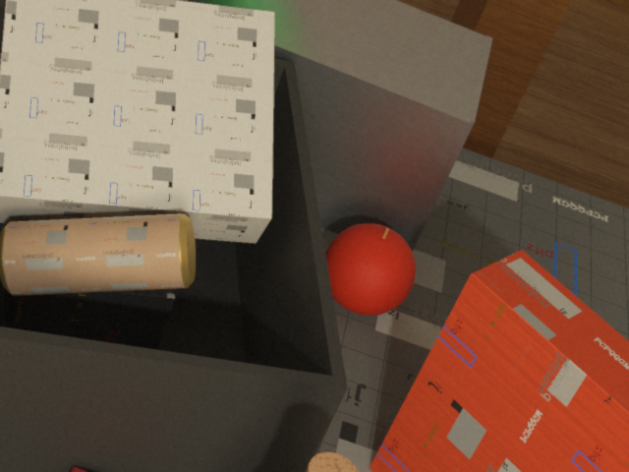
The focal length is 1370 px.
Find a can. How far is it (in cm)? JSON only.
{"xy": [97, 255], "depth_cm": 95.6}
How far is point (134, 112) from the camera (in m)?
1.031
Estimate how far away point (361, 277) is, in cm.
117.2
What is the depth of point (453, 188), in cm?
142.0
